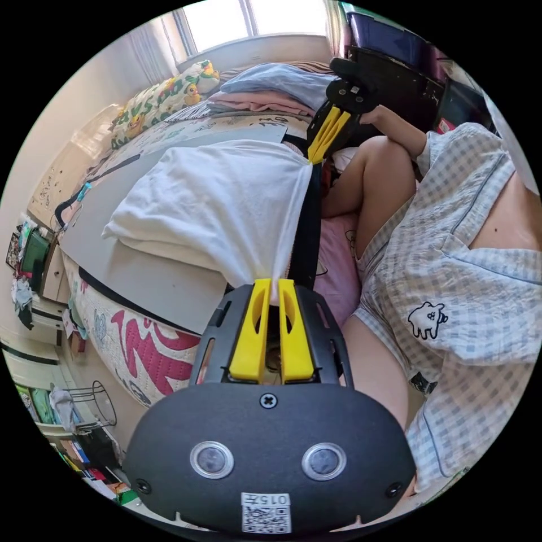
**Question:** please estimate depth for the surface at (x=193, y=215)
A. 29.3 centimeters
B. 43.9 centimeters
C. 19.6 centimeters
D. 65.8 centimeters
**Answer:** C. 19.6 centimeters

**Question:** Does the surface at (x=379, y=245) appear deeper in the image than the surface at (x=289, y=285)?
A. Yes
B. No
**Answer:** A. Yes

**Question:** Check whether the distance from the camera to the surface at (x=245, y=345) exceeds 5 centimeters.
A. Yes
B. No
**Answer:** A. Yes

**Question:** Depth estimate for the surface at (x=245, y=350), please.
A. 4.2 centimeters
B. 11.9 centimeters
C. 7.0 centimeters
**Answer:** C. 7.0 centimeters

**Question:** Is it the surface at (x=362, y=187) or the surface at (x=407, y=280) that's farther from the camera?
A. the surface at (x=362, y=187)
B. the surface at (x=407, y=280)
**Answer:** A. the surface at (x=362, y=187)

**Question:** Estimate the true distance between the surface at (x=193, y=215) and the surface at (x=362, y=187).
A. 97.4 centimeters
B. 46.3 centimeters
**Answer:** B. 46.3 centimeters

